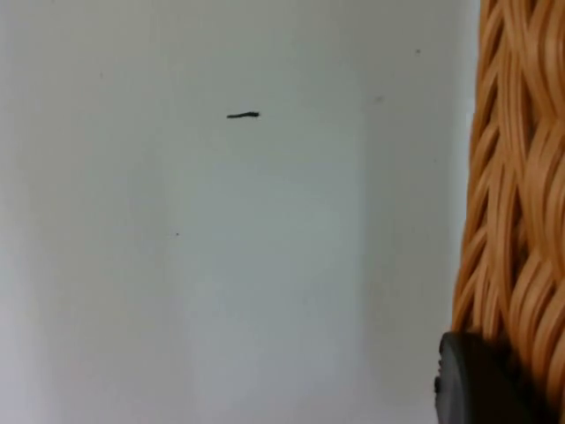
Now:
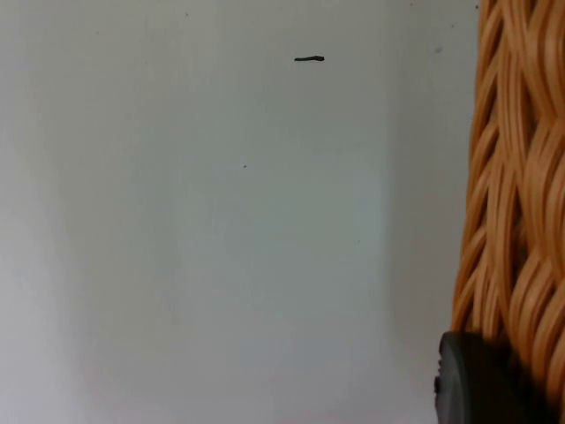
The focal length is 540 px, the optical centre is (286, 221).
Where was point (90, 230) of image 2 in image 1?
[1, 317]
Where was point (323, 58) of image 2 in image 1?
[258, 114]
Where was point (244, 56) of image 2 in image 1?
[170, 116]
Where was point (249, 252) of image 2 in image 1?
[187, 324]
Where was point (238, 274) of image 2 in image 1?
[176, 349]
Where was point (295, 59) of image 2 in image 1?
[227, 116]
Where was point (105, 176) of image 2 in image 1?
[16, 256]
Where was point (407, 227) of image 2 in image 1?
[355, 282]
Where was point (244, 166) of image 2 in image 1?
[177, 233]
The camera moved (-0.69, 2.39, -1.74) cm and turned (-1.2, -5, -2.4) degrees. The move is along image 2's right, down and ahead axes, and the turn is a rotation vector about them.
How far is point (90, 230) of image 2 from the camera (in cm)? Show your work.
Same point in image 1: (1, 317)
Lens distortion: small
With the camera's turn undone = (1, 317) rotated by (1.2, 5, 2.4) degrees = (56, 291)
Parallax in y = 291 − 230 = 61 px
Pixels from centre = 291 − 221 = 70 px
Depth = (focal length × move down − pixels from centre × move ahead) ÷ parallax = (540 × 2.39 − 70 × (-1.74)) ÷ 61 = (1290.6 − (-121.8)) ÷ 61 = 1412.4 ÷ 61 = 23.2 cm
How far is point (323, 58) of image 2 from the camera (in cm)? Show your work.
Same point in image 1: (258, 114)
Lens distortion: small
With the camera's turn undone = (258, 114) rotated by (1.2, 5, 2.4) degrees = (310, 102)
Parallax in y = 102 − 58 = 44 px
Pixels from centre = 102 − 221 = -119 px
Depth = (focal length × move down − pixels from centre × move ahead) ÷ parallax = (540 × 2.39 − (-119) × (-1.74)) ÷ 44 = (1290.6 − 207.06) ÷ 44 = 1083.54 ÷ 44 = 24.6 cm
